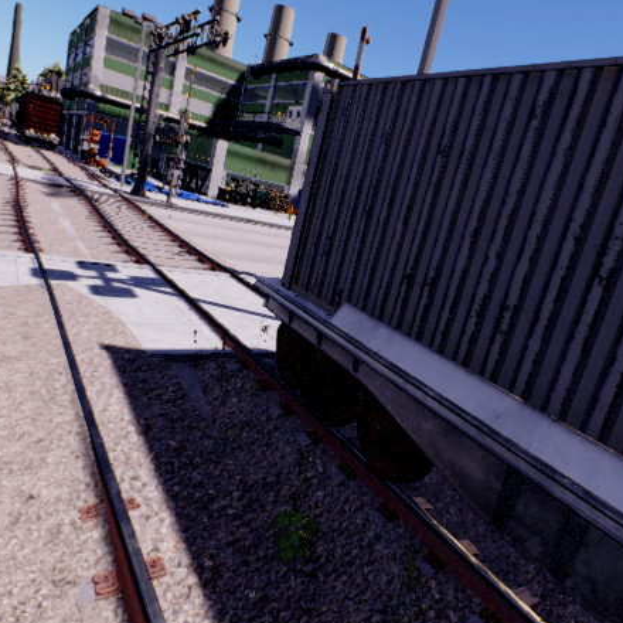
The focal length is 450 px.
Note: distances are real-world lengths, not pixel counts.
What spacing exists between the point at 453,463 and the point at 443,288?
1.46 meters

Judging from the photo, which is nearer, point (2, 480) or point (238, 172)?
point (2, 480)

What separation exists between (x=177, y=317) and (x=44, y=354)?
2.76 meters

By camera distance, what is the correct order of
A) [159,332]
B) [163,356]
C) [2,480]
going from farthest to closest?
[159,332] > [163,356] > [2,480]

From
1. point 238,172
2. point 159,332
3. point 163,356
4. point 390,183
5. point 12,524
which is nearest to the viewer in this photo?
point 12,524

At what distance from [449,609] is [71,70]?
75.3 meters

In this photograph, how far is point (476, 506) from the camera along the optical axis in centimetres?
343

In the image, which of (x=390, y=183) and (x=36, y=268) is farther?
(x=36, y=268)

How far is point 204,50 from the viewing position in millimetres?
51304

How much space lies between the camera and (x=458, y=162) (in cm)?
380

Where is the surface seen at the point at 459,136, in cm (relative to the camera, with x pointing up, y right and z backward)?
(154, 130, -382)

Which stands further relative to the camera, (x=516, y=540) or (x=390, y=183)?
(x=390, y=183)

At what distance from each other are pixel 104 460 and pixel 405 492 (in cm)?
294

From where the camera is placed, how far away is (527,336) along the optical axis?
3.22 meters

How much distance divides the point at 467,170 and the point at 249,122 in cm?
4638

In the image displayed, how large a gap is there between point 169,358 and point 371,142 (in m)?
4.30

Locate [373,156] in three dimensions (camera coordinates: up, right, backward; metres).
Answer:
(1.68, 0.67, -4.77)

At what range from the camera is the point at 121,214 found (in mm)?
19582

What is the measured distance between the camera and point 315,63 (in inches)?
1598

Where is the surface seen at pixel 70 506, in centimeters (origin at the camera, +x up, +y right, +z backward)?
(-149, -184, -372)

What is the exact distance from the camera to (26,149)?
1675 inches

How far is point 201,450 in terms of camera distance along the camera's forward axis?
485cm

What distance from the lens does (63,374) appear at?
5.52m
